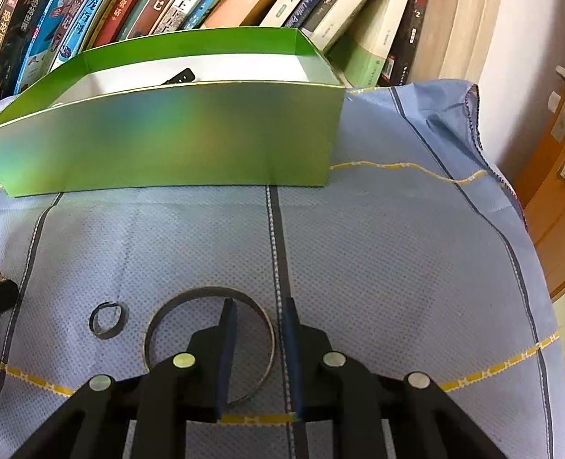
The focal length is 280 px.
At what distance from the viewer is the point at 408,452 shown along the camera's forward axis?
0.049 m

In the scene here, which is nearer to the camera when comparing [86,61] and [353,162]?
[353,162]

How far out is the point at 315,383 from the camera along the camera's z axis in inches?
2.81

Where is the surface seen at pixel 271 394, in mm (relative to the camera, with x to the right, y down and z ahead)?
(-3, 71, 105)

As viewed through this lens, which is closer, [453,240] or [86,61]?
[453,240]

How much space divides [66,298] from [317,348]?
0.139 meters

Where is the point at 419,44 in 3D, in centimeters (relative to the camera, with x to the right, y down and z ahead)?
(18.3, -23.9, 27.1)

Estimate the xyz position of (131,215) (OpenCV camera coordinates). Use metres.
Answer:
(-0.097, -0.010, 0.161)

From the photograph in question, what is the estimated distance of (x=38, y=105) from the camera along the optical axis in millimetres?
181

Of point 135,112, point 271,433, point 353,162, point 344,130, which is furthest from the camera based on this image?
point 344,130

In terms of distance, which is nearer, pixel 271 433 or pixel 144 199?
pixel 271 433

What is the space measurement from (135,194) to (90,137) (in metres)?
0.052

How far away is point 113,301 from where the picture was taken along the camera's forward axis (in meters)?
0.125

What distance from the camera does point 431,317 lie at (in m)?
0.130

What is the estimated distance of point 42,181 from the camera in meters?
0.156

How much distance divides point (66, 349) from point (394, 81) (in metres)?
0.436

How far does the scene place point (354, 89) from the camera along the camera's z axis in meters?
0.312

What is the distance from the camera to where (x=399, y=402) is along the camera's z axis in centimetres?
6.4

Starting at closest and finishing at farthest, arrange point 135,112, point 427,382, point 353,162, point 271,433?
point 427,382 < point 271,433 < point 135,112 < point 353,162

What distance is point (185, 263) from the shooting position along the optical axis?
0.145 metres

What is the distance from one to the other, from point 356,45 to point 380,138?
0.178m

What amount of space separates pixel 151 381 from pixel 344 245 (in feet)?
0.411

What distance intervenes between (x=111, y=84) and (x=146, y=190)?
23.2 cm
